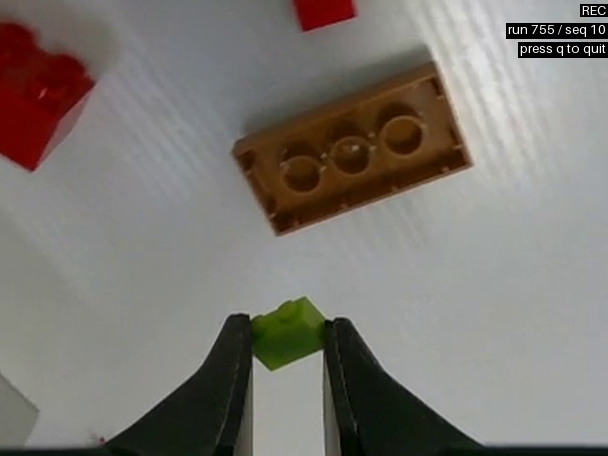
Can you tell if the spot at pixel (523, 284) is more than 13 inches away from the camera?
No
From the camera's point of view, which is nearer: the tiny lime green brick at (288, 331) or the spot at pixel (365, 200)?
tiny lime green brick at (288, 331)
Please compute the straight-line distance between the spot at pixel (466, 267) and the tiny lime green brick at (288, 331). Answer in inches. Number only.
4.0
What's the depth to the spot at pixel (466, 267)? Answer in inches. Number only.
8.9
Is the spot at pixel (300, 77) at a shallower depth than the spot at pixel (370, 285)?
Yes
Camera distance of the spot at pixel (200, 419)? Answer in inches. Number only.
3.4
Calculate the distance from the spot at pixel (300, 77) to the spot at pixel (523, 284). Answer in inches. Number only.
4.1
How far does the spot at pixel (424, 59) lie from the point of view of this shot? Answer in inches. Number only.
7.4
